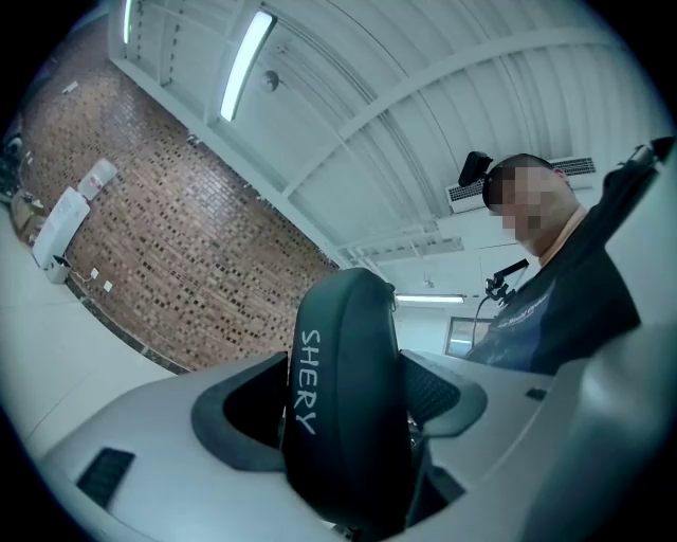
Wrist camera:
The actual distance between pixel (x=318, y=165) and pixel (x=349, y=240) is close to 1407 mm.
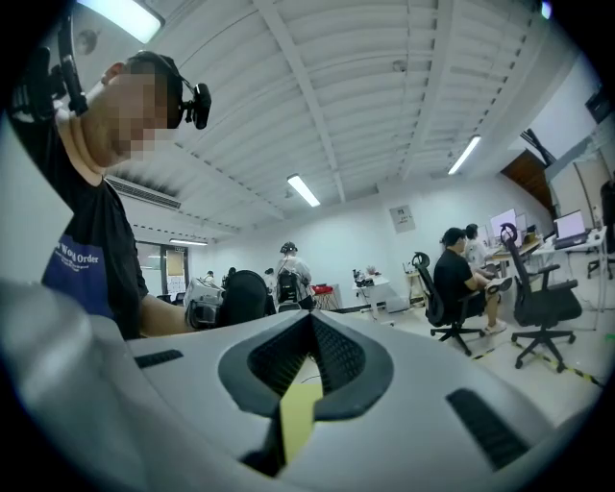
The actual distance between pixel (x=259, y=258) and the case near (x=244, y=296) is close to 4330 mm.
